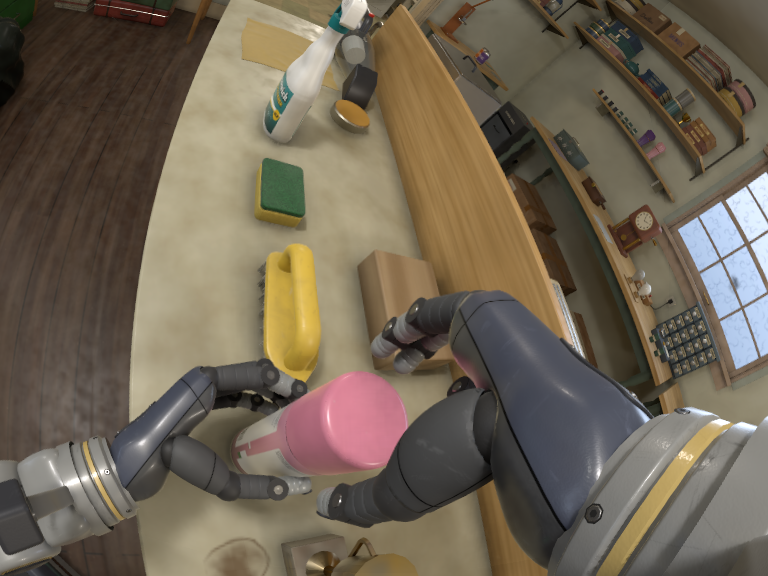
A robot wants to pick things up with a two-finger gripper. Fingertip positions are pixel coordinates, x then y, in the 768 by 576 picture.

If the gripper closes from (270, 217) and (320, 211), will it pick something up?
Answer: No

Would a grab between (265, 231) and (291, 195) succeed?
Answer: No

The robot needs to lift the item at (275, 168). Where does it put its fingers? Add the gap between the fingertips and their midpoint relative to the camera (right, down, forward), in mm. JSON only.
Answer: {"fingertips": [[246, 200], [304, 223]], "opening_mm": 89, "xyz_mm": [-149, -105, 479]}

